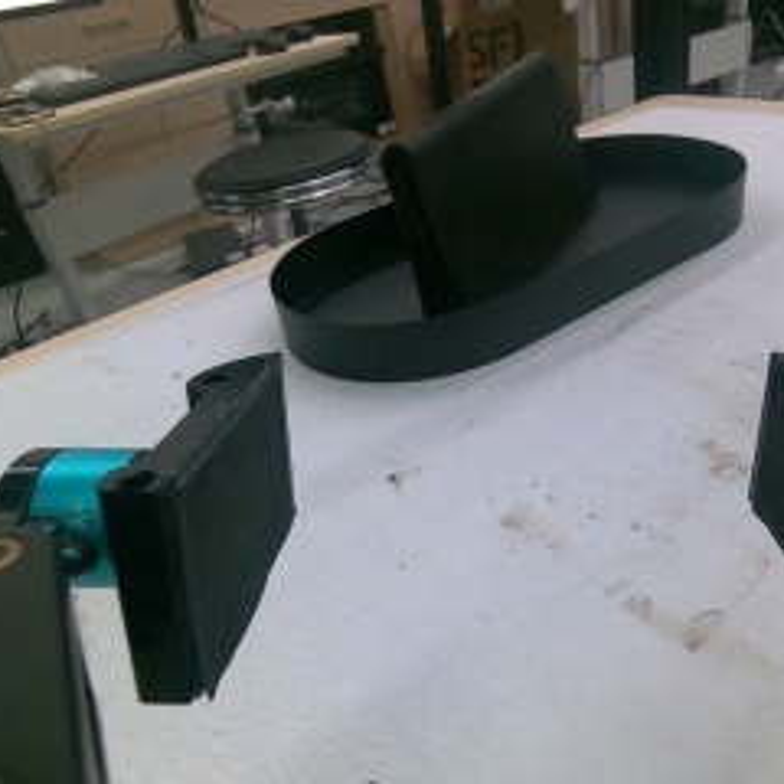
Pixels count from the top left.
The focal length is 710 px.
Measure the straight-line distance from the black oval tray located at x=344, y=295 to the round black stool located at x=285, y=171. 80.4 centimeters
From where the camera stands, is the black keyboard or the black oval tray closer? the black oval tray
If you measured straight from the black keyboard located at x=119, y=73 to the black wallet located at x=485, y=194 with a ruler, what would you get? 142.9 centimeters
